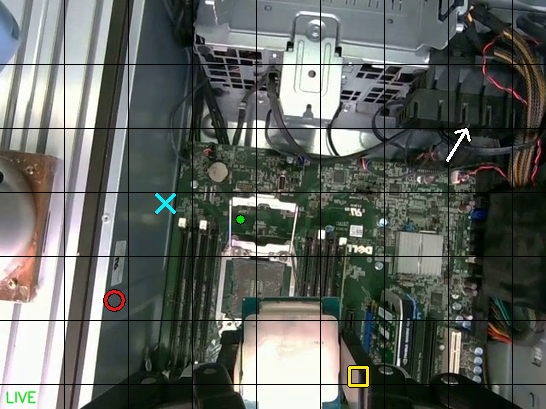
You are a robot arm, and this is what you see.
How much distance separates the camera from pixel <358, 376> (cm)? 11.7 cm.
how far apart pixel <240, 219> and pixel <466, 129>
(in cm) 22.1 cm.
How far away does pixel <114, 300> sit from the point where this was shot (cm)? 23.0 cm.
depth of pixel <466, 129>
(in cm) 28.9 cm.
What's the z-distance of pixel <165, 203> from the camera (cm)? 31.9 cm.
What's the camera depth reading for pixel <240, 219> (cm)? 34.3 cm.
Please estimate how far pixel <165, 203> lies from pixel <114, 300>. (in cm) 11.2 cm.
